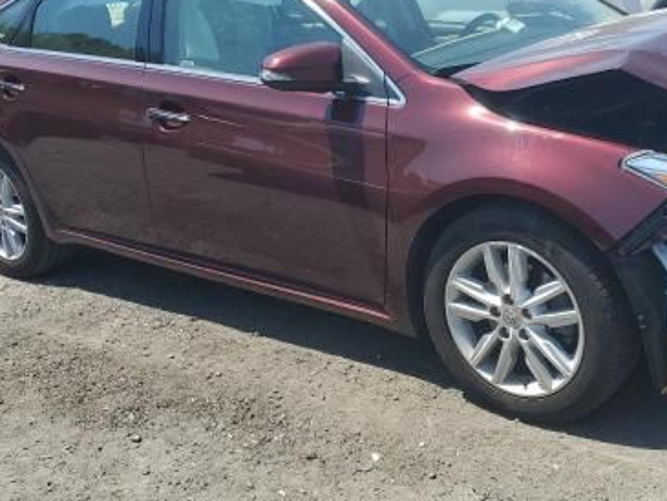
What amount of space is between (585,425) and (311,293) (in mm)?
1214

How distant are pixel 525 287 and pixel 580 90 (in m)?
0.69

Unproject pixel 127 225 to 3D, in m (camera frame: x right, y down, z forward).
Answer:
(-0.95, -0.12, 4.78)

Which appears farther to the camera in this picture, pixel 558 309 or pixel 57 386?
pixel 57 386

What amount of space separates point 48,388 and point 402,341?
149 cm

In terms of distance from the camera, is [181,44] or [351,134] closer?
[351,134]

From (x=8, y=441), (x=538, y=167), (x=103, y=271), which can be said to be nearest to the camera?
(x=538, y=167)

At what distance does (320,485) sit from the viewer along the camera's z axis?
11.1 ft

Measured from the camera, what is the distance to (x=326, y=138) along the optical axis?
12.5ft

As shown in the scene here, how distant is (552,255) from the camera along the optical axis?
3.24 m

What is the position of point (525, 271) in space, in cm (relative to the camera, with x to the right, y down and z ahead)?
(65, 7, 336)

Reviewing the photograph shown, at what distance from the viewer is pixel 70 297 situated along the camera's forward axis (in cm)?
536

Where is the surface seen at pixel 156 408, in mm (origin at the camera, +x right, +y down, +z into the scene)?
(-687, 615, 4046)

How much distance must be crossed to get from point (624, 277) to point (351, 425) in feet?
3.88

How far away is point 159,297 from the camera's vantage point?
5220 mm

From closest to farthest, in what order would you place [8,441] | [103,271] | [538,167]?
[538,167]
[8,441]
[103,271]

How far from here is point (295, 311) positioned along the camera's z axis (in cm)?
480

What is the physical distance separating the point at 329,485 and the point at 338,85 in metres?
1.43

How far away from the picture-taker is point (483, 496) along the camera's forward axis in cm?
318

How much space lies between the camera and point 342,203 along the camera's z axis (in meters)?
3.82

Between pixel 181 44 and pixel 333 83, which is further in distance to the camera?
pixel 181 44

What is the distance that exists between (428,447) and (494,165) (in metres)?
1.00

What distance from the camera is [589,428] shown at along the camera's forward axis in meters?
3.46
